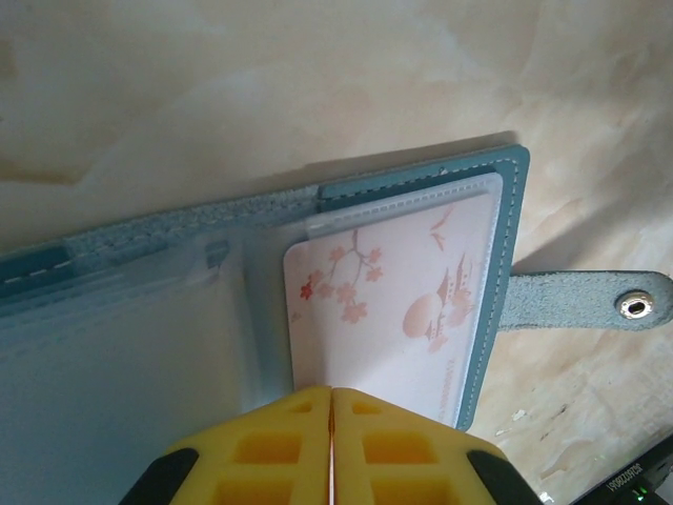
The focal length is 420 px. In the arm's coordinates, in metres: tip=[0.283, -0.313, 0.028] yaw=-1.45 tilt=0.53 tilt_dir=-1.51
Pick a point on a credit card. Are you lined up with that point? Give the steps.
Credit card: pixel (389, 305)
Spot straight below the gripper: (307, 372)
Offset right in the picture ~ 0.017 m
Offset up in the picture ~ 0.020 m
Picture right, in the arm's axes = (cos(yaw), sin(yaw)) = (cos(-1.45), sin(-1.45)) = (0.121, -0.993)
Picture up, in the arm's axes = (-sin(yaw), cos(yaw)) = (0.993, 0.121)
Move = offset right * picture right + offset up * picture up = 0.017 * (0.121, -0.993) + 0.020 * (0.993, 0.121) = (0.022, -0.014) m
New position = tip + move = (0.283, -0.313) + (0.022, -0.014) = (0.305, -0.327) m
Distance to move = sqrt(0.022**2 + (-0.014)**2) = 0.026 m
Lined up (within 0.02 m)? 0.026 >= 0.02, so no
